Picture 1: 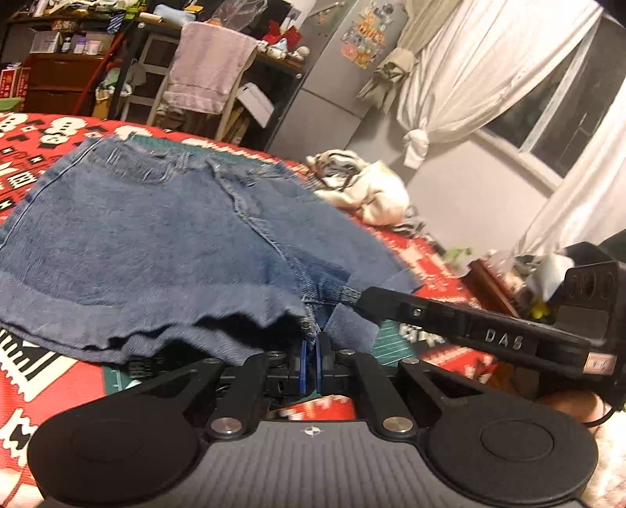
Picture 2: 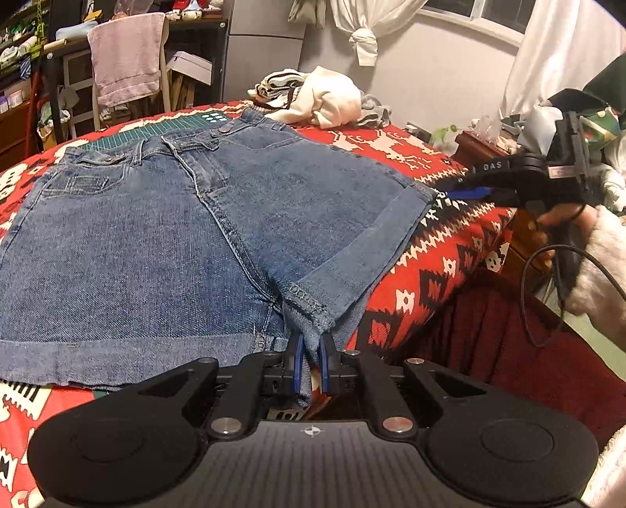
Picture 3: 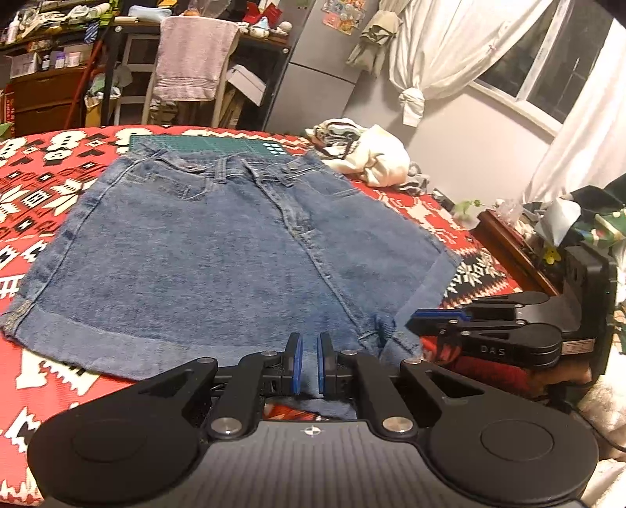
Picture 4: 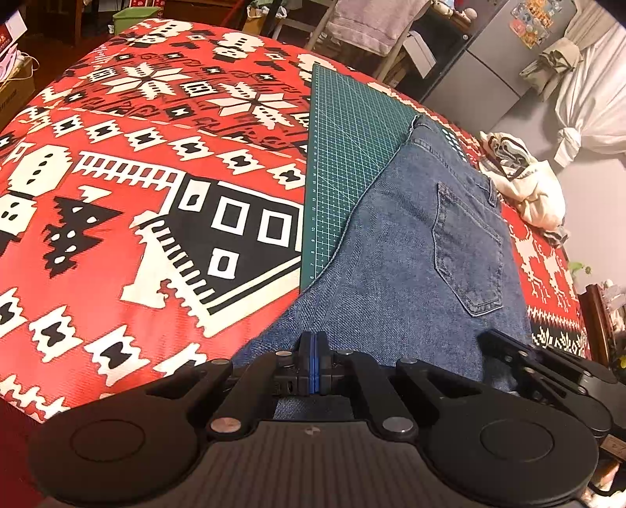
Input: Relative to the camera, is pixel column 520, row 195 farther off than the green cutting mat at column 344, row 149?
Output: Yes.
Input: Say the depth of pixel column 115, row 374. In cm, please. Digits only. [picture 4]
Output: 12
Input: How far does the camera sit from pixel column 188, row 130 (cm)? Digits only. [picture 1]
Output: 140
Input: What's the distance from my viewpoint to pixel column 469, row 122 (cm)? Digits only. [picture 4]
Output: 144
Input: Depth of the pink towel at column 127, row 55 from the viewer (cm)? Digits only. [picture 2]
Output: 68
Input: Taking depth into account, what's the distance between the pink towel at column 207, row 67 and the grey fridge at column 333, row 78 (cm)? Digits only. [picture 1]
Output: 82
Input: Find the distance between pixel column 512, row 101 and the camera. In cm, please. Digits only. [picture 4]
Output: 123
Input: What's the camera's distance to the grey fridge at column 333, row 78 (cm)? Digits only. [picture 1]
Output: 140
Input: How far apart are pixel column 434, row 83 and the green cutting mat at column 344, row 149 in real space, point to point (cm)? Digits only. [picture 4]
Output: 148
